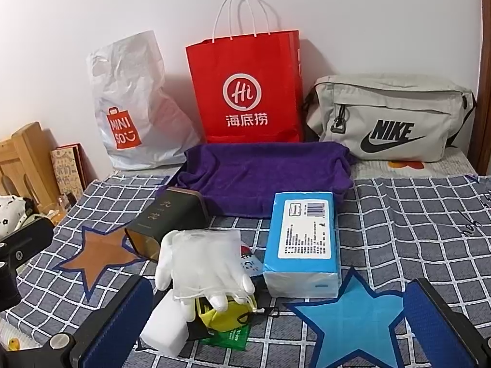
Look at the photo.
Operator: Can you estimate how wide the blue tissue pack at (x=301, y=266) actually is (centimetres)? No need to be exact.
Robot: 9
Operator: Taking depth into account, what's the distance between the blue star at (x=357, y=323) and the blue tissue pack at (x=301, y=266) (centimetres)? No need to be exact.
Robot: 10
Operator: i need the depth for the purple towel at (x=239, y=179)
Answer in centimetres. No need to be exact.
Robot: 60
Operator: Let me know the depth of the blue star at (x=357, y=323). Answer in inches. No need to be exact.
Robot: 13
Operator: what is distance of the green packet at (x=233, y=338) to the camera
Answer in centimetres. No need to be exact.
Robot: 32
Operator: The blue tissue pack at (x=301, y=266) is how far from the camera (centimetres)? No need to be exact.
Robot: 34
